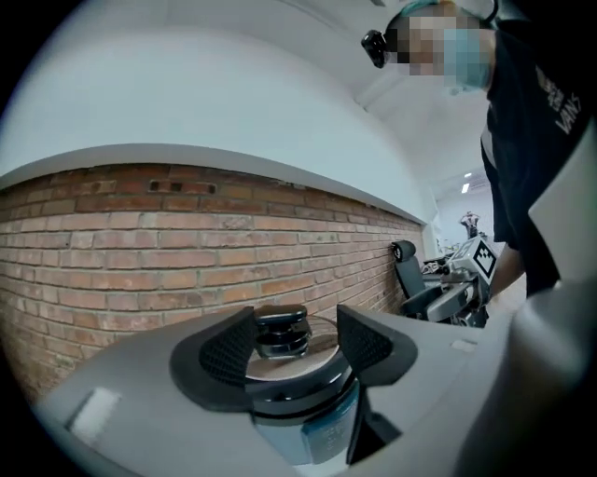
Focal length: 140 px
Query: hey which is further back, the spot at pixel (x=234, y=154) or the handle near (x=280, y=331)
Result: the spot at pixel (x=234, y=154)
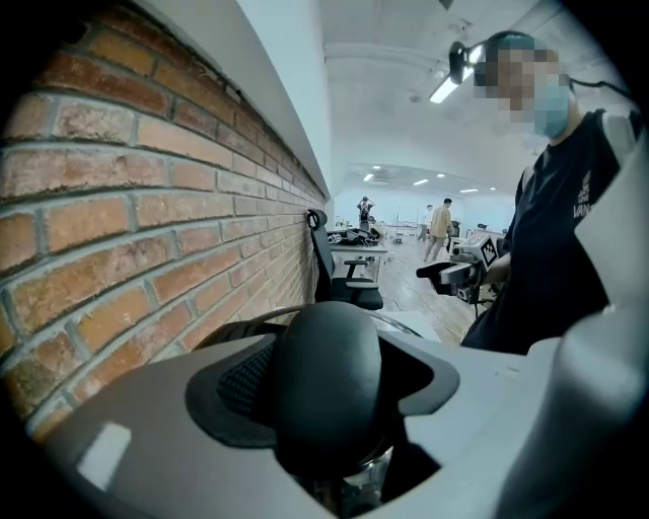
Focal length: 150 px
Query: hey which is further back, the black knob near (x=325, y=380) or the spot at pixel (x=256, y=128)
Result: the spot at pixel (x=256, y=128)
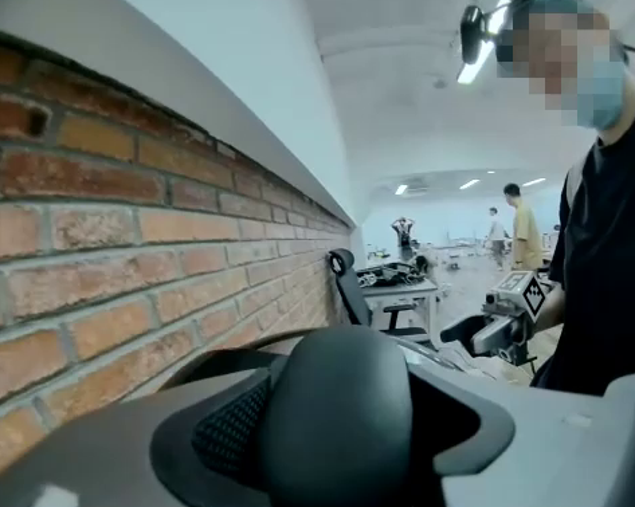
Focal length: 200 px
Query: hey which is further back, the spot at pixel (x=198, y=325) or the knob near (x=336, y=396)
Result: the spot at pixel (x=198, y=325)
